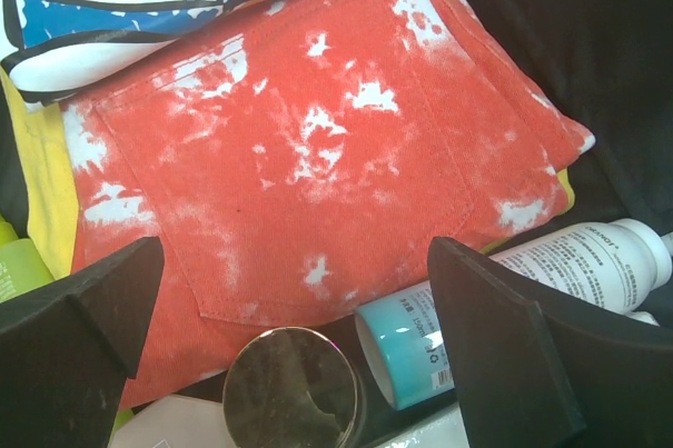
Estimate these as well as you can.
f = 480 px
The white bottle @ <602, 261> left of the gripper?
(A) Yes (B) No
B
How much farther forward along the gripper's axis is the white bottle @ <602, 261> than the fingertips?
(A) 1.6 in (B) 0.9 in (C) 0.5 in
B
